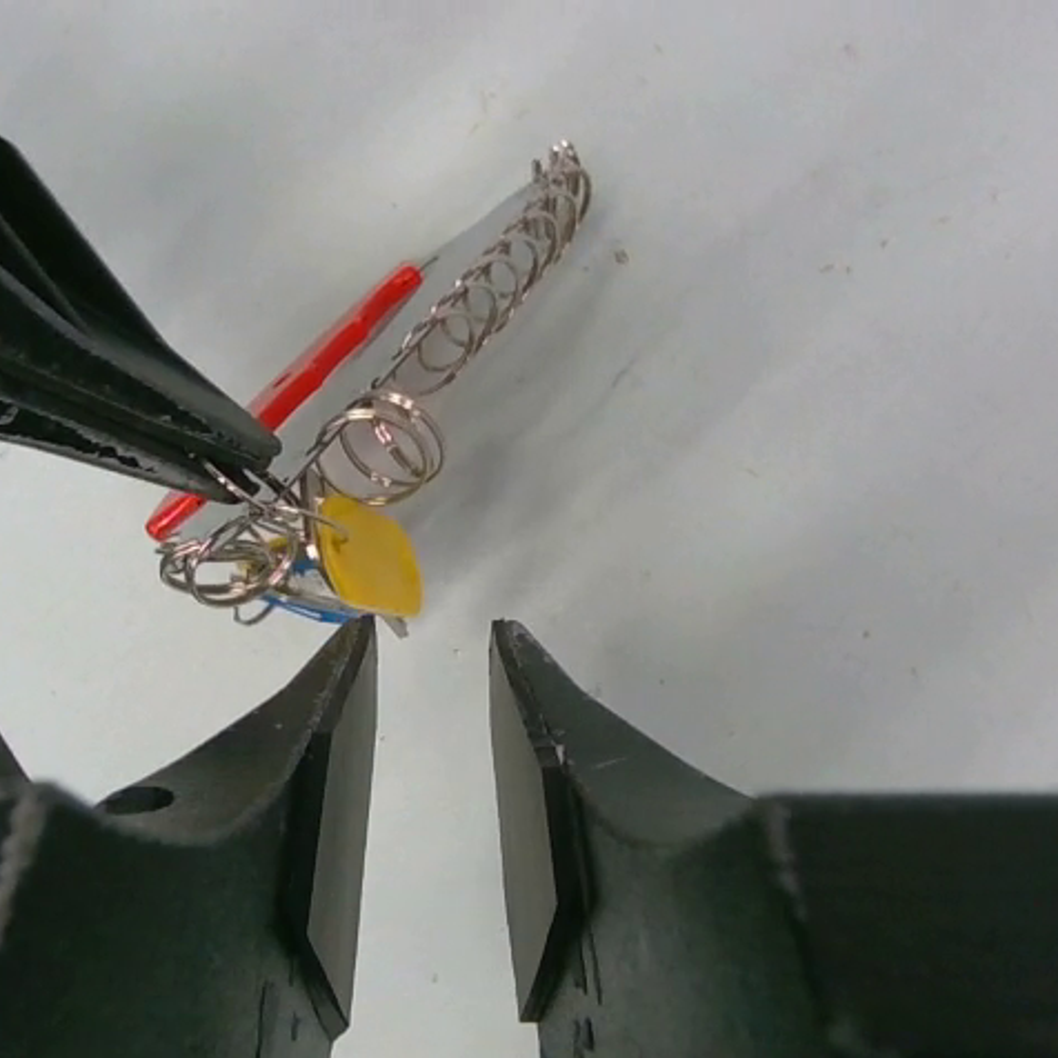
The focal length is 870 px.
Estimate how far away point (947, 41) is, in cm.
24.2
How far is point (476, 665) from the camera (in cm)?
25.0
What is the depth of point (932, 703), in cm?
22.0
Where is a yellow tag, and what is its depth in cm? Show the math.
Position in the image: (365, 556)
Edge pixels: (354, 500), (382, 614)
Span in pixels = √((382 - 354)² + (614 - 500)²) = 117 px
True span ≈ 2.3 cm
Depth = focal length · true span / span in pixels = 870 · 2.3 / 117 = 17.1 cm
